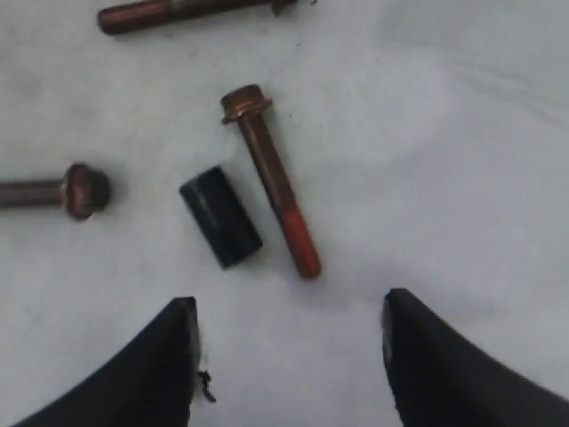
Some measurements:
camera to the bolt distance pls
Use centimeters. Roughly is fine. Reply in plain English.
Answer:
The bolt has a depth from the camera of 16 cm.
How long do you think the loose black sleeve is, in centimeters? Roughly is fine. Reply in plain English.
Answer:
The actual length of the loose black sleeve is close to 3 cm.
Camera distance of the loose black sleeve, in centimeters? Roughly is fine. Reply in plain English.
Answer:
The loose black sleeve appears at a camera distance of 15 cm.
